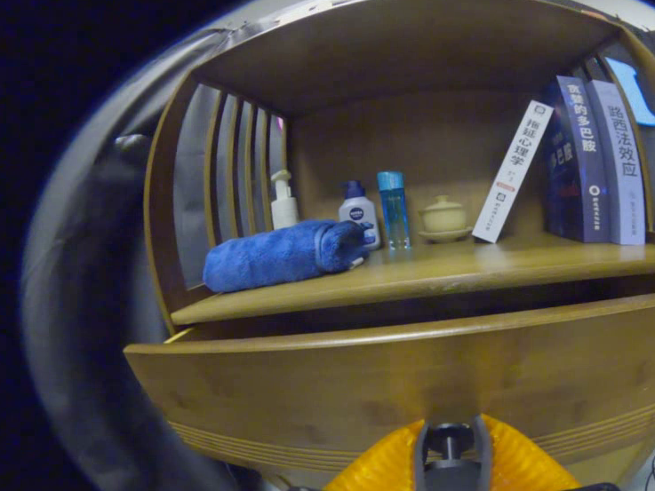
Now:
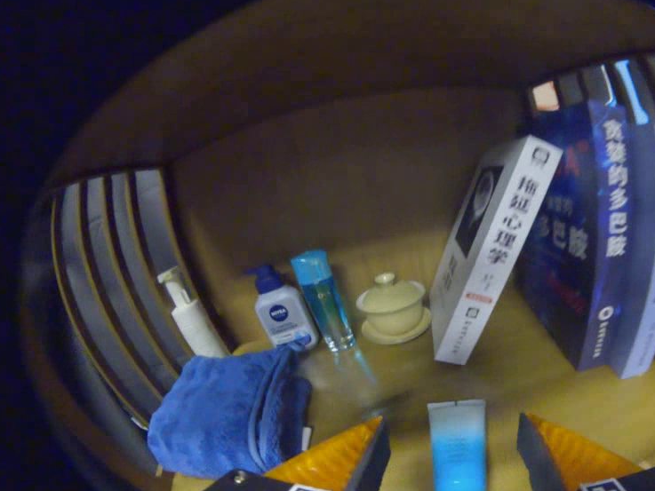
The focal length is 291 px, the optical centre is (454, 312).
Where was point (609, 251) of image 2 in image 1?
[584, 148]
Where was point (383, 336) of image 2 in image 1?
[434, 231]
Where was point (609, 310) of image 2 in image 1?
[596, 188]
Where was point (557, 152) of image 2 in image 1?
[550, 108]
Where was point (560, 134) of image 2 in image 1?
[550, 99]
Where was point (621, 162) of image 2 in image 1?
[581, 104]
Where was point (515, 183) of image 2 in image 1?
[525, 122]
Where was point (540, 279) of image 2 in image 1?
[555, 192]
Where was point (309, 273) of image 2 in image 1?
[388, 181]
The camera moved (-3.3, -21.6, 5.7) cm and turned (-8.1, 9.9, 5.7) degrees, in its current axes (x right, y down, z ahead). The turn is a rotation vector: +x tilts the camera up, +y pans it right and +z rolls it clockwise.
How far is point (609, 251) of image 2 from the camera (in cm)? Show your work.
Same point in image 1: (584, 148)
Lens distortion: too large to triangulate
Estimated depth ≈ 19.3 cm
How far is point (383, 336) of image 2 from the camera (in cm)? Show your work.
Same point in image 1: (434, 231)
Lens distortion: too large to triangulate
Estimated depth ≈ 33.6 cm
